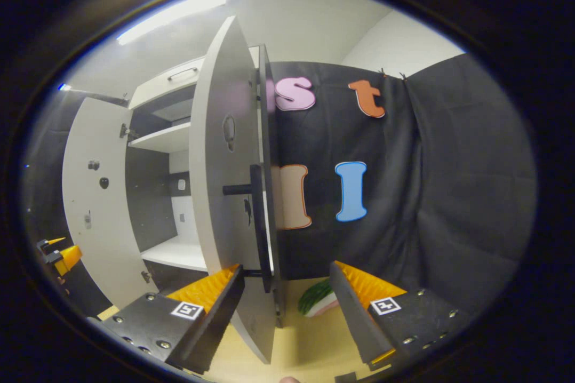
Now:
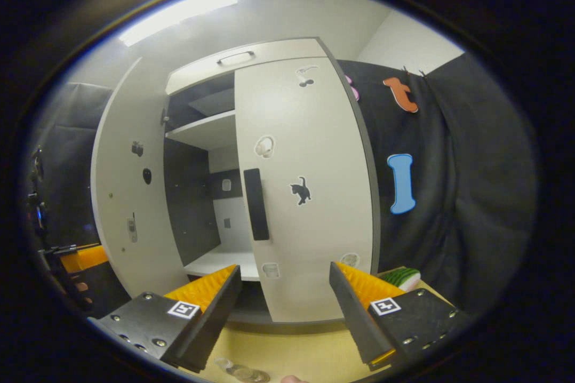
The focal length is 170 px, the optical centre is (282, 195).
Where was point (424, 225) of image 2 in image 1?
[376, 235]
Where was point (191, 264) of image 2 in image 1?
[148, 252]
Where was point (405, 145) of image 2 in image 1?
[361, 152]
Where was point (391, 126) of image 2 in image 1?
[347, 131]
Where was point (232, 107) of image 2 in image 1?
[190, 114]
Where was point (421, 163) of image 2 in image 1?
[377, 171]
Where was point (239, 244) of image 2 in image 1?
[190, 236]
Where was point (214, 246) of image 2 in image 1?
[171, 237]
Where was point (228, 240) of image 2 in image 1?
[182, 232]
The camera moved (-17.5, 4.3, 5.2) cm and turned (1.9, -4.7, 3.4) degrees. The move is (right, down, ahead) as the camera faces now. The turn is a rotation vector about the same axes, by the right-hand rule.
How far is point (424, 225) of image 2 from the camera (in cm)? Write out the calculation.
Match in image 1: (376, 235)
Lens distortion: too large to triangulate
Depth by eye: about 60.0 cm
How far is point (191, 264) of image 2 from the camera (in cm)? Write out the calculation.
Match in image 1: (148, 252)
Lens distortion: too large to triangulate
Depth by eye: about 41.4 cm
